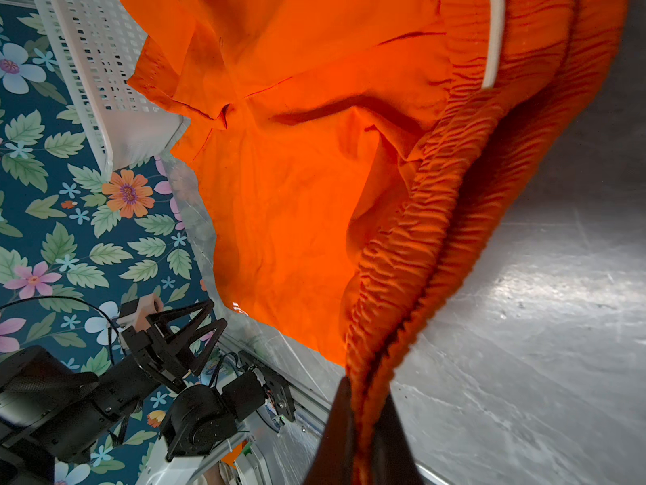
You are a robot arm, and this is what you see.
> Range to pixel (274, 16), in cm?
approximately 18.2 centimeters
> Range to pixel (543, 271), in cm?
approximately 11.8 centimeters
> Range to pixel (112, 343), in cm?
approximately 68.6 centimeters
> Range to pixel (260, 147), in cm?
approximately 28.5 centimeters
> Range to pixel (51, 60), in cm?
approximately 63.5 centimeters
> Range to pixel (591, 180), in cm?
approximately 9.4 centimeters
